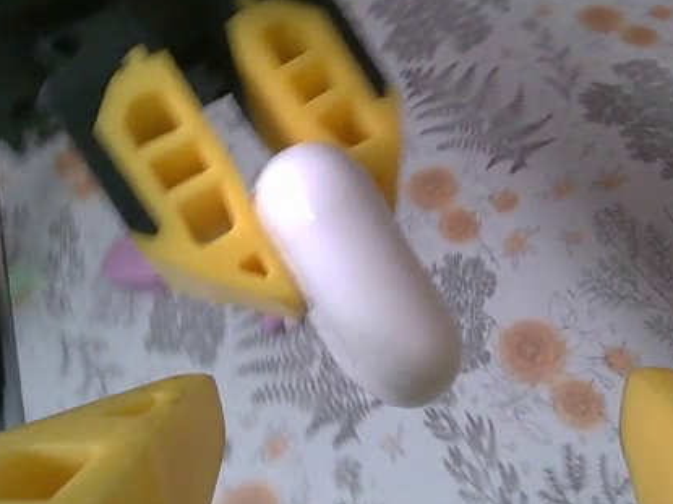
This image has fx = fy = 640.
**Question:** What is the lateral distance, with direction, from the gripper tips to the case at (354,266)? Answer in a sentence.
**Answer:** The side-to-side move that centers the gripper on the case at (354,266) is 1.2cm left.

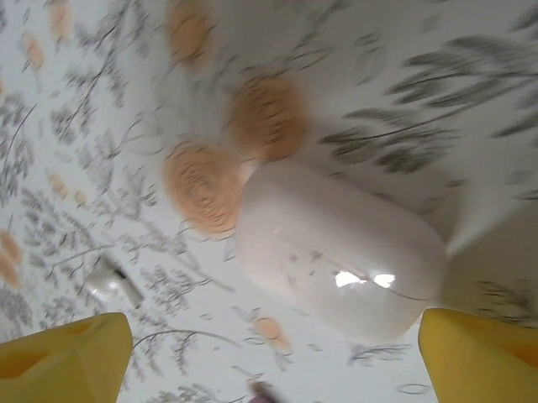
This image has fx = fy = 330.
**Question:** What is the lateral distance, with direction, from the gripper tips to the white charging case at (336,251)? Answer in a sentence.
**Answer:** The side-to-side move that centers the gripper on the white charging case at (336,251) is 1.6cm right.

